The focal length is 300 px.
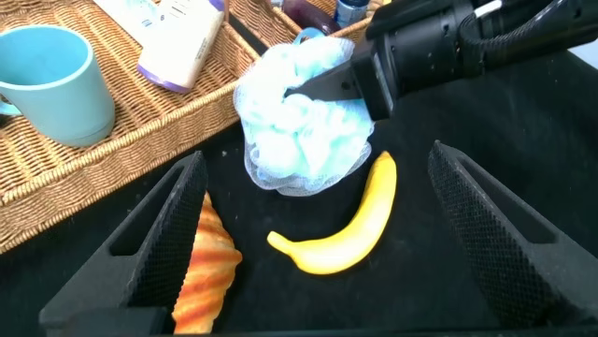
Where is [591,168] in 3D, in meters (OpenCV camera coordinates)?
(0.447, 0.003, 0.448)

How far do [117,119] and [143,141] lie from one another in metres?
0.089

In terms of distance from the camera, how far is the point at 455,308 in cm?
31.3

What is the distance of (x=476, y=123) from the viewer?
1.497ft

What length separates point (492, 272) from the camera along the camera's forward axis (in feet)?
0.283

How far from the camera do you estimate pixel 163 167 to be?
1.107 feet

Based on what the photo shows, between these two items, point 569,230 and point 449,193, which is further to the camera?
point 569,230

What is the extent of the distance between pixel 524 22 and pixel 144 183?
1.151 ft

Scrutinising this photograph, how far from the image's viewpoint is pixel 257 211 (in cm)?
33.2

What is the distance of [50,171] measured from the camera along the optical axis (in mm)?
248

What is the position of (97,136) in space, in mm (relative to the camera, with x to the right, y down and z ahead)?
(-209, -33, 319)

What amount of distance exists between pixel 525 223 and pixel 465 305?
0.961ft

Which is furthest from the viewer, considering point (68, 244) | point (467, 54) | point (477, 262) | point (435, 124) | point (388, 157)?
point (435, 124)

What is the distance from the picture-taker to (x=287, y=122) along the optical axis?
230mm

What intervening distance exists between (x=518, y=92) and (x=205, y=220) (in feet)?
1.805

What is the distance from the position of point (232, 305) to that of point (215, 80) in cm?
27.9

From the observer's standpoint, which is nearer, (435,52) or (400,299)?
(435,52)

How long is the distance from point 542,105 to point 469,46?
43.6 cm

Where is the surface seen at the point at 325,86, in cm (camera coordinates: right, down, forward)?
(2.3, -5.8, 21.8)

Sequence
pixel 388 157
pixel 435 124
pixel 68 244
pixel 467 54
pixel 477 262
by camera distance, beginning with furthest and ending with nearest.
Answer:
pixel 435 124
pixel 388 157
pixel 68 244
pixel 467 54
pixel 477 262

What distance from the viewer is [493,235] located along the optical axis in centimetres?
8.4

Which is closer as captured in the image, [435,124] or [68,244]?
[68,244]

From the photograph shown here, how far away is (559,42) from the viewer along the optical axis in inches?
6.97
